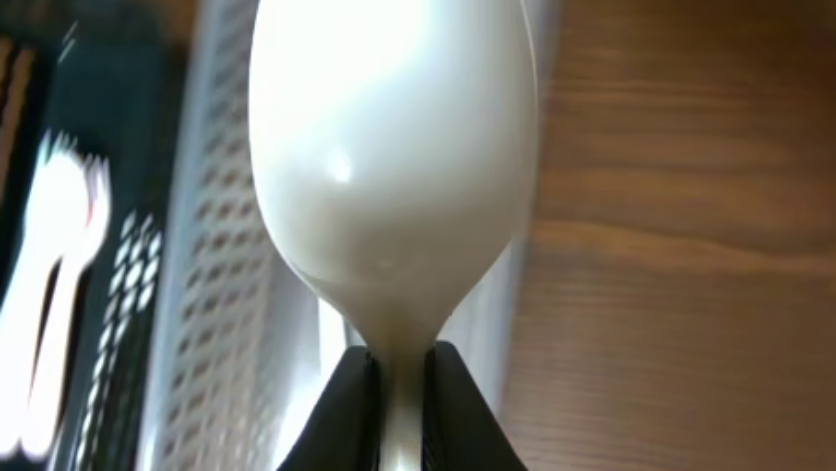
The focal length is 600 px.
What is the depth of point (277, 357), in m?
0.303
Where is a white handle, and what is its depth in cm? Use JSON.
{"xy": [54, 344], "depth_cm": 31.7}
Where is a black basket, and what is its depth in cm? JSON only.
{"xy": [26, 54], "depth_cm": 30.1}
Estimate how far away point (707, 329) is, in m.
0.269
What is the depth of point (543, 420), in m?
0.280
